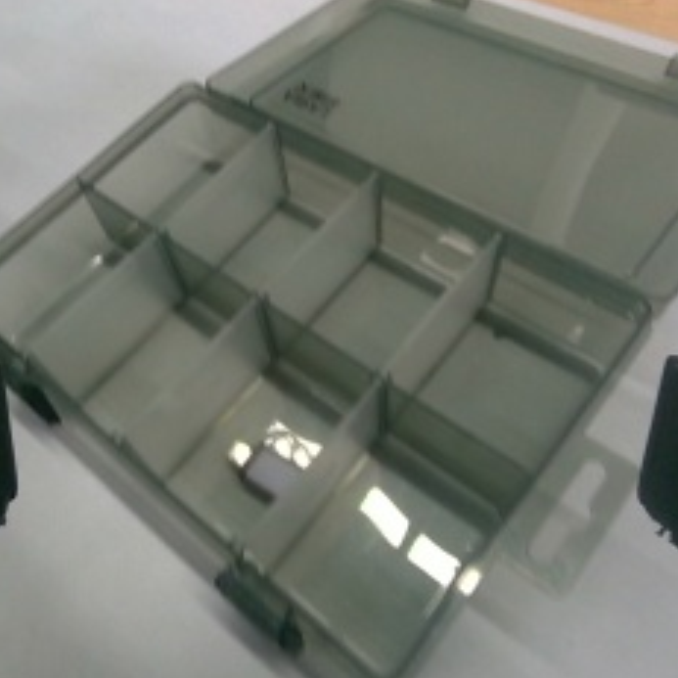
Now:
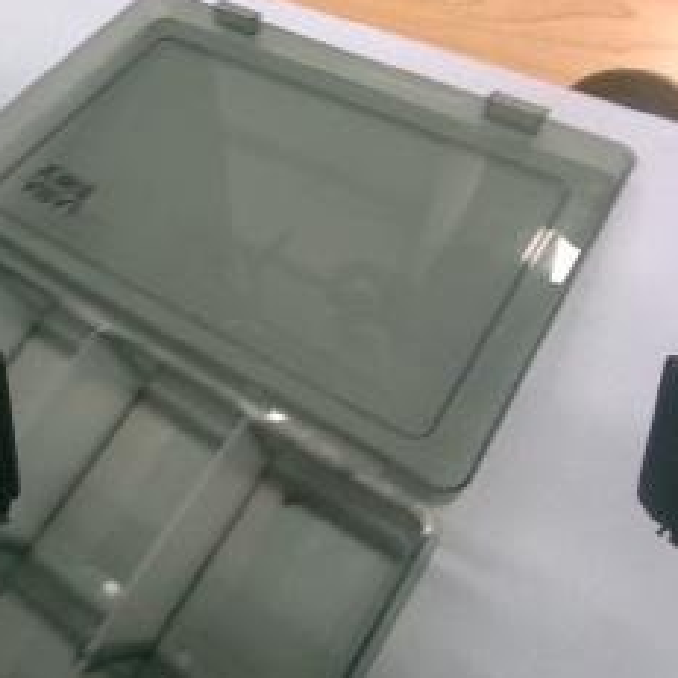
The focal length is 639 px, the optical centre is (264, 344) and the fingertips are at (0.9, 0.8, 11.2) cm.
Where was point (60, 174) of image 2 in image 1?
[312, 90]
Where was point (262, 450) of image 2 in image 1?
[486, 287]
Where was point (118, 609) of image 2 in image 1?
[399, 357]
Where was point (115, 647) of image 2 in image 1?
[394, 383]
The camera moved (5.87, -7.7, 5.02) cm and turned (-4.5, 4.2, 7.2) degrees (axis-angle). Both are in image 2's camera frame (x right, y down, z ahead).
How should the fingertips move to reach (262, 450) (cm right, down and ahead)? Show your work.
Match in image 1: (486, 287)
Lens distortion: small
With the camera's turn undone = (486, 287) rotated by (4.5, -4.2, -7.2) degrees = (425, 214)
Shift in y = 214 - 450 = -236 px
Pixels from centre = 214 - 344 = -130 px
Depth = (focal length * move down - pixels from centre * move ahead) / shift = (639 * (-7.7) - (-130) * 5.02) / (-236) = (-4920.3 - (-652.6)) / (-236) = -4267.7 / (-236) = 18.1 cm
Right of the camera = (x - centre x) * depth / focal length = (262 - 264) * 18.1 / 639 = -0.1 cm
Down from the camera = (y - centre y) * depth / focal length = (450 - 344) * 18.1 / 639 = 3.0 cm
From the fingertips = (right, down, depth) - fingertips = (-0.1, 3.0, 18.1) - (0.9, 0.8, 11.2) = (-1.0, 2.2, 6.9) cm
If I closed now, would that point be between the fingertips? no
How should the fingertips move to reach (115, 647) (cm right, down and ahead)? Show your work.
Match in image 1: (394, 383)
Lens distortion: small
With the camera's turn undone = (394, 383) rotated by (4.5, -4.2, -7.2) degrees = (347, 319)
Shift in y = 319 - 647 = -328 px
Pixels from centre = 319 - 344 = -25 px
Depth = (focal length * move down - pixels from centre * move ahead) / shift = (639 * (-7.7) - (-25) * 5.02) / (-328) = (-4920.3 - (-125.5)) / (-328) = -4794.8 / (-328) = 14.6 cm
Right of the camera = (x - centre x) * depth / focal length = (115 - 264) * 14.6 / 639 = -3.4 cm
Down from the camera = (y - centre y) * depth / focal length = (647 - 344) * 14.6 / 639 = 6.9 cm
From the fingertips = (right, down, depth) - fingertips = (-3.4, 6.9, 14.6) - (0.9, 0.8, 11.2) = (-4.3, 6.1, 3.4) cm
If I closed now, would that point be between the fingertips? no
